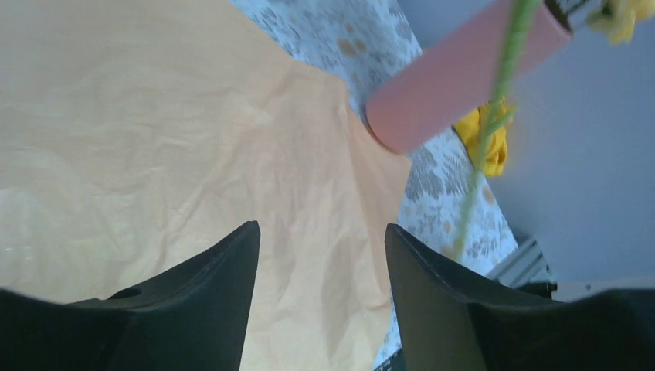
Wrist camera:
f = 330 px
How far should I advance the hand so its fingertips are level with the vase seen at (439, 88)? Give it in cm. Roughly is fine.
It's 31cm.
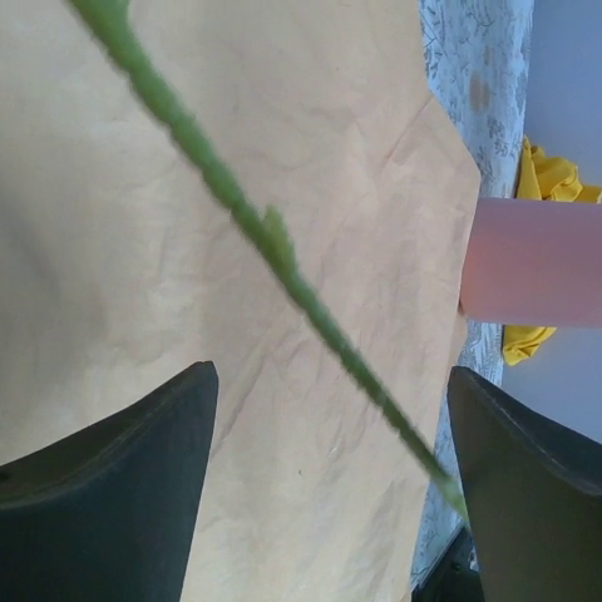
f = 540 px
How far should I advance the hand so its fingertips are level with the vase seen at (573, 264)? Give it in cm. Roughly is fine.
It's 24cm.
